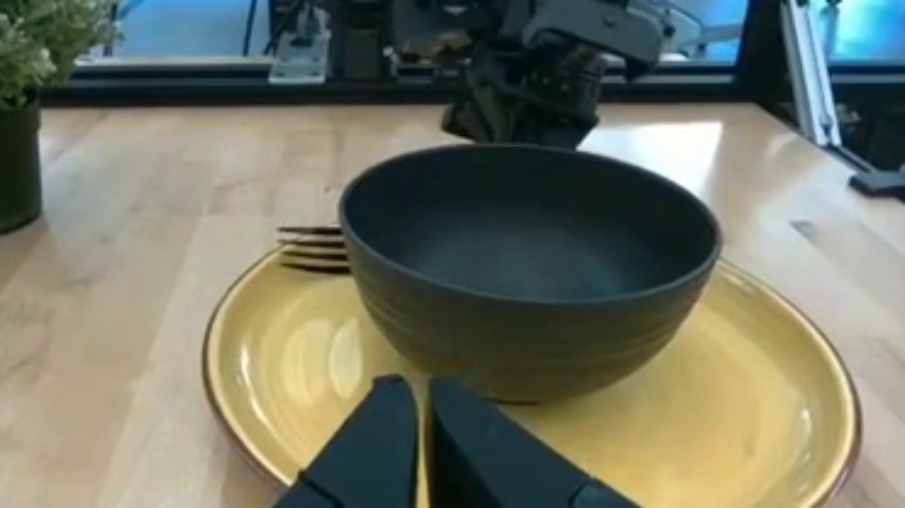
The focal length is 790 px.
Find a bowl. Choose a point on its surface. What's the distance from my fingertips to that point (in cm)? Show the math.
Where the fingertips would meet: pixel (423, 419), depth ≈ 11.0 cm
Bowl: pixel (530, 250), depth ≈ 39.6 cm
Forward = object depth - fingertip depth = 39.6 - 11.0 = 28.6 cm
Right of the fingertips ≈ 8.0 cm
Down from the fingertips ≈ -3.4 cm
Total distance = √(forward² + right² + down²) = √(28.6² + 8.0² + (-3.4)²) = 29.9 cm
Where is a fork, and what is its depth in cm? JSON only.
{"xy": [313, 252], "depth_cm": 42.5}
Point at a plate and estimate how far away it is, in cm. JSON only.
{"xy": [720, 435], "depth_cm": 31.9}
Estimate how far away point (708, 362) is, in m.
0.36
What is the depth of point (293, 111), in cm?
70.6
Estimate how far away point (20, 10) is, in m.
0.42
